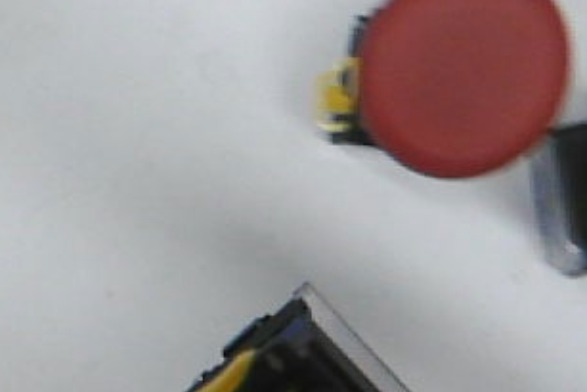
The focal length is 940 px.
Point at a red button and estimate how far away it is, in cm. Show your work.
Location: (463, 54)
Opposite edges: (360, 68), (568, 68)
Apparent size = 568 - 360 = 208 px
True size ≈ 3.7 cm
Depth = focal length * true size / apparent size = 940 * 3.7 / 208 = 16.7 cm
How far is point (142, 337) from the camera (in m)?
0.24
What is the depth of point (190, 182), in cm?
23.9
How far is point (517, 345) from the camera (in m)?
0.25
